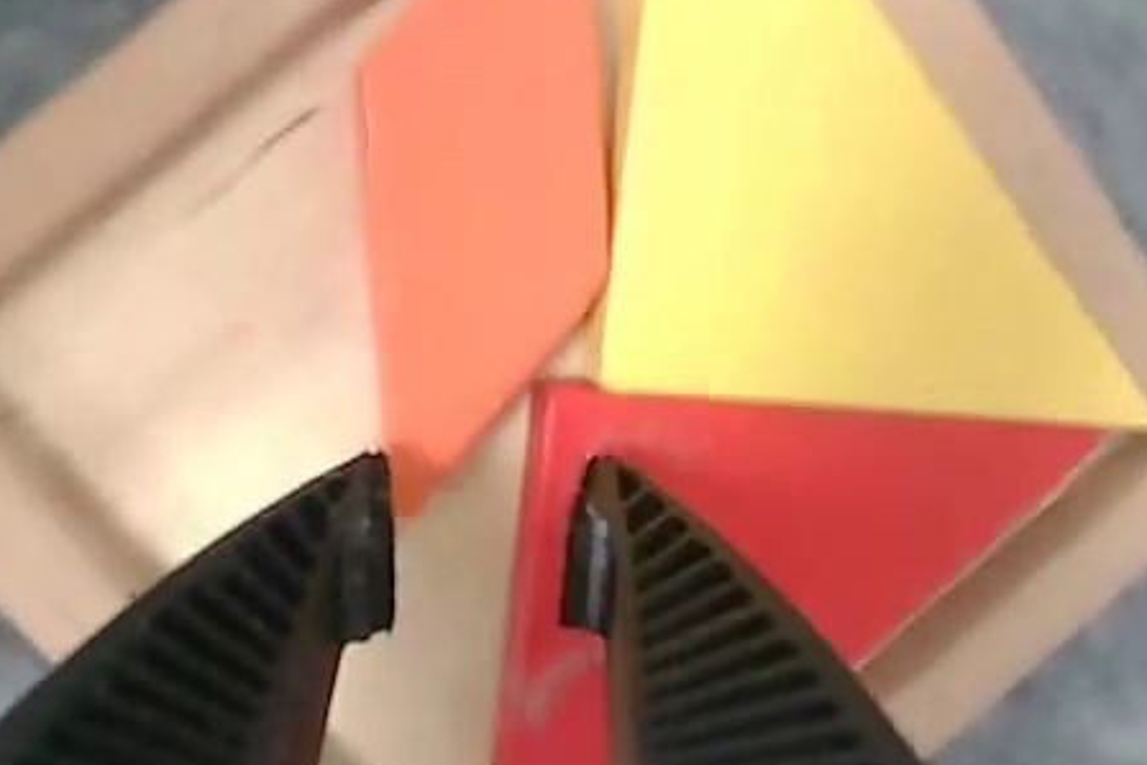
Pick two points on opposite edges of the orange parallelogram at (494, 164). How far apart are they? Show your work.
Physical size ~ 2.8 cm
Opposite edges: (357, 170), (608, 160)
Apparent size = sqrt((608 - 357)**2 + (170 - 160)**2) = 251 px
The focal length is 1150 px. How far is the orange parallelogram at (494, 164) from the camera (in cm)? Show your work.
Depth = focal length * physical size / apparent size = 1150 * 2.8 / 251 = 12.8 cm
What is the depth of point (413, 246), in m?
0.126
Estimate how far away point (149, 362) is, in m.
0.125
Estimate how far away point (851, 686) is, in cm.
9.1
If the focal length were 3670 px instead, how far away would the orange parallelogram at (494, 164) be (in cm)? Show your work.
Depth = focal length * physical size / apparent size = 3670 * 2.8 / 251 = 40.9 cm
